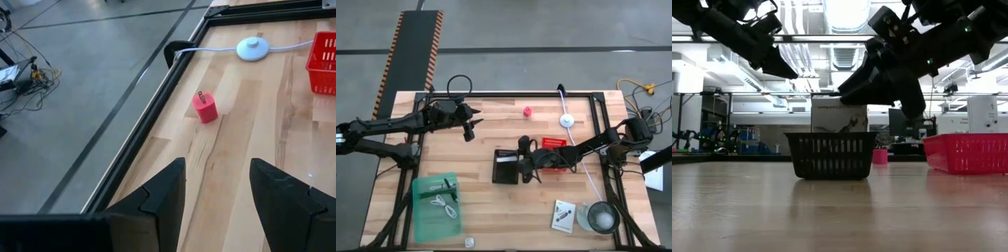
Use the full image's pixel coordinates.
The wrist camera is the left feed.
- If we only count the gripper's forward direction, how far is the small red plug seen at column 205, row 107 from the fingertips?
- The small red plug seen at column 205, row 107 is 272 mm ahead.
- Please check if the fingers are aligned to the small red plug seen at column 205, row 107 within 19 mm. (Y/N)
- N
